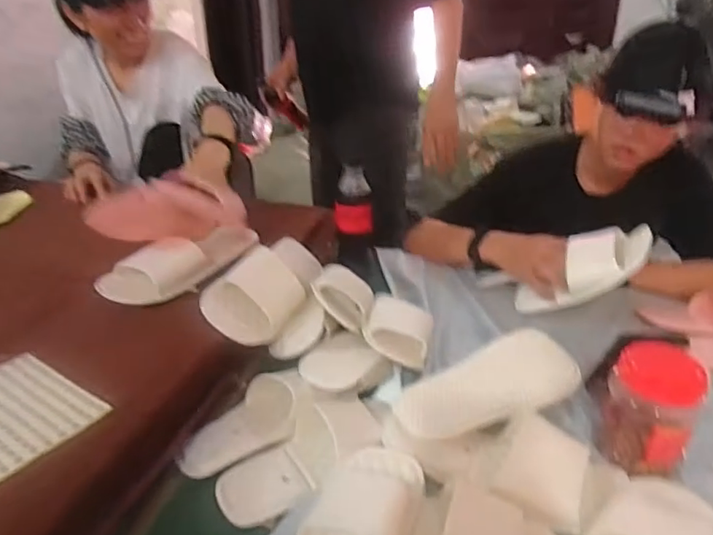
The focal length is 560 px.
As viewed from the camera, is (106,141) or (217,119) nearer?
(217,119)

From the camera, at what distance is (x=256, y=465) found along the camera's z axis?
0.643 meters

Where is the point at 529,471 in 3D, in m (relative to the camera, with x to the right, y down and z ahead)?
(0.184, 0.217, 0.597)

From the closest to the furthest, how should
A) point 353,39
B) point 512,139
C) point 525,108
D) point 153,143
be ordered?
point 153,143 < point 353,39 < point 512,139 < point 525,108

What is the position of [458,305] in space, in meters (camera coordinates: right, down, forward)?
(0.173, 0.064, 0.953)

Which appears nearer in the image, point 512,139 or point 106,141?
point 106,141

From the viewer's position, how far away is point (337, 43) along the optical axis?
1470 mm

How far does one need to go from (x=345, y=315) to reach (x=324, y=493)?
11.10 inches

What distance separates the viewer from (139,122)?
1278 millimetres

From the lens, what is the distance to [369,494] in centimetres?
58.1

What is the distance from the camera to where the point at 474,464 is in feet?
2.073

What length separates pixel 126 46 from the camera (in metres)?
1.183

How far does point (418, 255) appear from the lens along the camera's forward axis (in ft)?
3.761

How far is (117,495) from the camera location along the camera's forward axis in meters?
0.538

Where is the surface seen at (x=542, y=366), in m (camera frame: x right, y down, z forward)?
(0.243, 0.128, 0.732)

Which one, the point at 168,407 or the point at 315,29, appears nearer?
the point at 168,407

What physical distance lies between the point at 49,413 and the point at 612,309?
0.832 m

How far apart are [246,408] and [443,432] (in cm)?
24.3

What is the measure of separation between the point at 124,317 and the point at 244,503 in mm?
418

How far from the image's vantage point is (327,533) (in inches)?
21.79

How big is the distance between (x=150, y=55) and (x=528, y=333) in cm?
99.0

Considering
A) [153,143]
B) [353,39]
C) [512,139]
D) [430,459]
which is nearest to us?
[430,459]

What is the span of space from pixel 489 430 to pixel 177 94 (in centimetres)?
97.7
